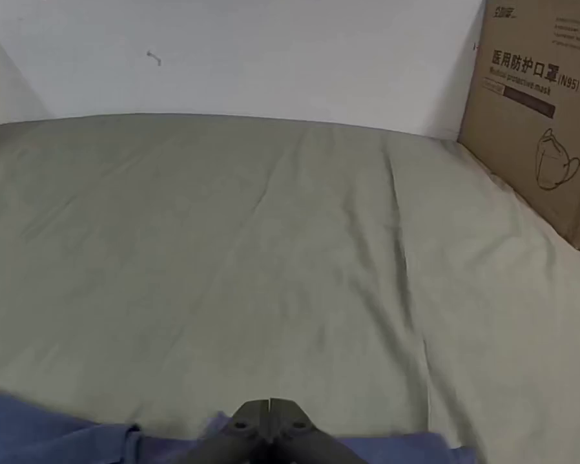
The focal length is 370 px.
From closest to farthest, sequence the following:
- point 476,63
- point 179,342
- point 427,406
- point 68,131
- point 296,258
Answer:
point 427,406 → point 179,342 → point 296,258 → point 68,131 → point 476,63

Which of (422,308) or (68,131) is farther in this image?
(68,131)

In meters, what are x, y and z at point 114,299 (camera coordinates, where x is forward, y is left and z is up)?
(0.336, 0.176, -0.067)

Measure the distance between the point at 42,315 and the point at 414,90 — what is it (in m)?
1.05

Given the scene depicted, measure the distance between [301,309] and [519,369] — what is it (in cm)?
23.4

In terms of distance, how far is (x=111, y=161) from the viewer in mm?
644

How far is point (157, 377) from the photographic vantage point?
267mm

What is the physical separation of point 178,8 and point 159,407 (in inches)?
38.10

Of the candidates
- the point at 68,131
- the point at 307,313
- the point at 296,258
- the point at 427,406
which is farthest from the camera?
the point at 68,131

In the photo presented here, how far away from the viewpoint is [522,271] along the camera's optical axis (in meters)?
0.46

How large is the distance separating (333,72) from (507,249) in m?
0.69

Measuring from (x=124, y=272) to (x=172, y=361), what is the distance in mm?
139

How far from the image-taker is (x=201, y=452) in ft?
0.24

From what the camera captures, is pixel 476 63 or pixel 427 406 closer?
pixel 427 406

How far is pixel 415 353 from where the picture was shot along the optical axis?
317mm

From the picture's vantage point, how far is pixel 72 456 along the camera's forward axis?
18.3 centimetres

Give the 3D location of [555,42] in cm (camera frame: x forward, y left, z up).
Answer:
(60.1, -58.4, 41.9)

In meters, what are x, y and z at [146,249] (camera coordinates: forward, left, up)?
(0.414, 0.171, -0.020)

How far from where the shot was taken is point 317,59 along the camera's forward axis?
3.094 feet

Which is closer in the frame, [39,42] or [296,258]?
[296,258]

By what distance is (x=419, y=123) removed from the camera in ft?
3.45

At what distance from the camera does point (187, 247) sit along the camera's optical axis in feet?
1.40

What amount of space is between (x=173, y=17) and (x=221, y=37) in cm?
14.4
